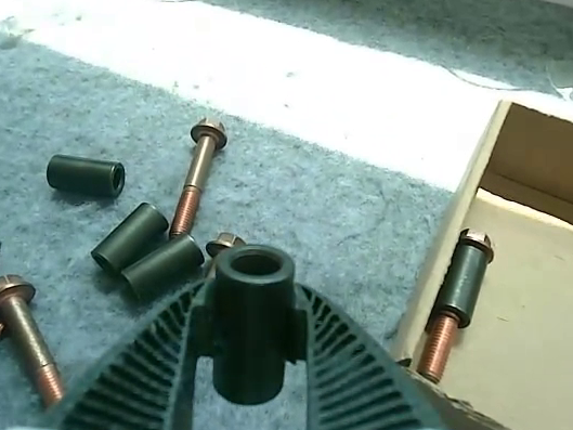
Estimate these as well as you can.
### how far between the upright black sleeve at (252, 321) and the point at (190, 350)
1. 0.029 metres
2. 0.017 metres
2. 0.017 metres

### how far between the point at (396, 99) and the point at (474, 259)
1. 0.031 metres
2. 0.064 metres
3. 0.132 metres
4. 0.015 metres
3. 0.132 metres

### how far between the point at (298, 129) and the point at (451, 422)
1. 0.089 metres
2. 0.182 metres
2. 0.182 metres

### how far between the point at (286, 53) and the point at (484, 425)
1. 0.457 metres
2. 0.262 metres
2. 0.262 metres

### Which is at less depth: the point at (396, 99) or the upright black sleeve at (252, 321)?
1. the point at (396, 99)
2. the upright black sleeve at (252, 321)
2. the upright black sleeve at (252, 321)

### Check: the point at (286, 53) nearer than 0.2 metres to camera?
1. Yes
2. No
2. No

